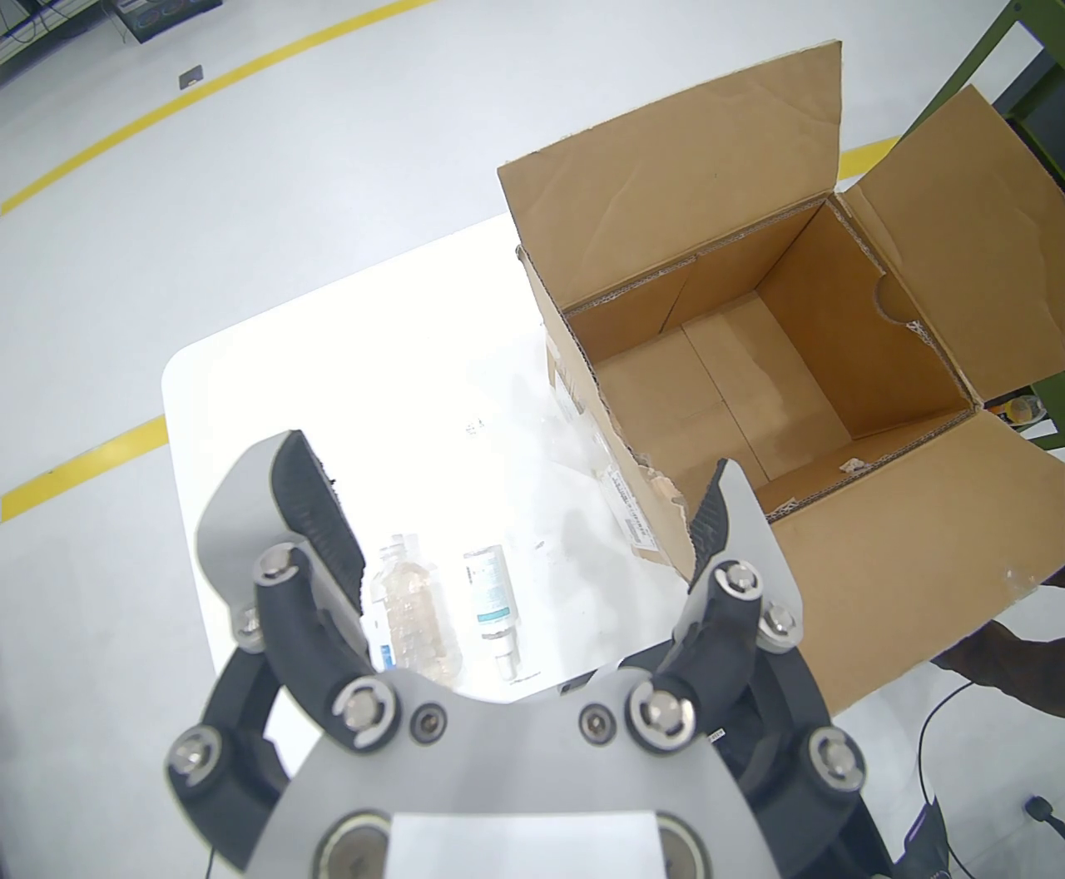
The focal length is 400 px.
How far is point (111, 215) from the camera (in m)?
1.243
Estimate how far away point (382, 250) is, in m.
1.187
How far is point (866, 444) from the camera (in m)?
0.392
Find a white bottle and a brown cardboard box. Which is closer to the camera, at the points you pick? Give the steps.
White bottle: at (486, 566), depth ≈ 43.9 cm
Brown cardboard box: at (737, 310), depth ≈ 50.1 cm
Comparison: 43.9 < 50.1
Closer to the camera: white bottle
